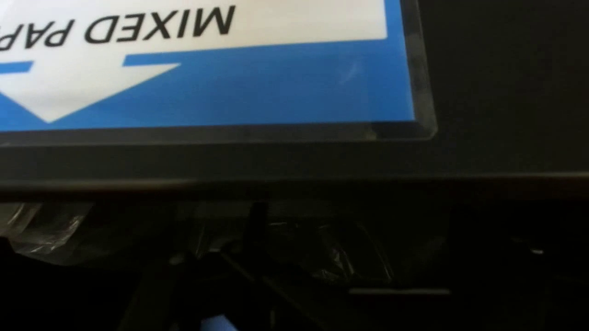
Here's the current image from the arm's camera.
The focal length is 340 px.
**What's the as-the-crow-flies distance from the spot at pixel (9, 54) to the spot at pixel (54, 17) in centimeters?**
~2.7 centimeters

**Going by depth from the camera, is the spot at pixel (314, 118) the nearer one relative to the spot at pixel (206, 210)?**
Yes

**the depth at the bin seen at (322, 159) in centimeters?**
~11.4 centimeters

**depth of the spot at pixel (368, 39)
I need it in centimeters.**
~13.3 centimeters

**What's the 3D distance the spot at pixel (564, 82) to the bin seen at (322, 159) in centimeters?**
~8.6 centimeters

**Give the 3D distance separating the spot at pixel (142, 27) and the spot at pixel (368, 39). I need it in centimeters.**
~10.1 centimeters

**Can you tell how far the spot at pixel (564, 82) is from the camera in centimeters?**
~11.4 centimeters

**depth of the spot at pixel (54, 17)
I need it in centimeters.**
~16.5 centimeters

